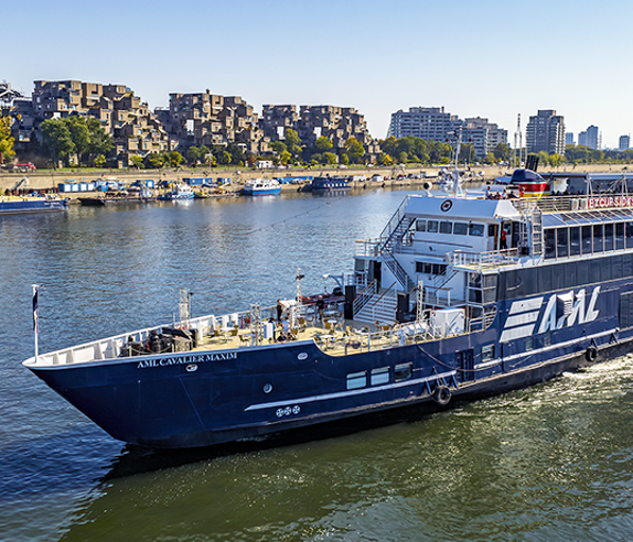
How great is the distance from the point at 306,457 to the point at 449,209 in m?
13.4

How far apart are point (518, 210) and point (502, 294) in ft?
14.2

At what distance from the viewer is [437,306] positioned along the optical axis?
2977 cm

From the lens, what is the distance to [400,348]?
26.3m

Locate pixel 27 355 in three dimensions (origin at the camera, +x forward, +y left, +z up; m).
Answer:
(36.94, 15.15, -4.42)

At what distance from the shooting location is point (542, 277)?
30.6 meters

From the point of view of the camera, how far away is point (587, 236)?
32.6 meters

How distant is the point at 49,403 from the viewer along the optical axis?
30.6 metres

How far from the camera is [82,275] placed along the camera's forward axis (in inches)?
2300

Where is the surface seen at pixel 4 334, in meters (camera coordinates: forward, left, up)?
(41.09, 18.12, -3.69)

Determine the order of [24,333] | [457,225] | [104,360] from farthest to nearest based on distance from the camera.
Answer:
[24,333] > [457,225] > [104,360]

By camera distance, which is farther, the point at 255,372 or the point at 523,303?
the point at 523,303

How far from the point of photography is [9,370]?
114 ft

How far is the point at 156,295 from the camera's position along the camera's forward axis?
5073cm

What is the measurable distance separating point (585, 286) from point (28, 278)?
44098mm

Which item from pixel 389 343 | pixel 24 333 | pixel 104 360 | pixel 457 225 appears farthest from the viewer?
pixel 24 333

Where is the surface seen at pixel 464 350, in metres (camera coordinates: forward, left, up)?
(28.22, -6.01, -3.24)

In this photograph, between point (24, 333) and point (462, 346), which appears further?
point (24, 333)

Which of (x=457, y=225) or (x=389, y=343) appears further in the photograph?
(x=457, y=225)

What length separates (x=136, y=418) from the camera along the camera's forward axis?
2321cm

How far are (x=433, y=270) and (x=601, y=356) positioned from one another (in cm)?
1026

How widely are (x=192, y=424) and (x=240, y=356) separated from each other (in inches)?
113

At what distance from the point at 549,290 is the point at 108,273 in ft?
130
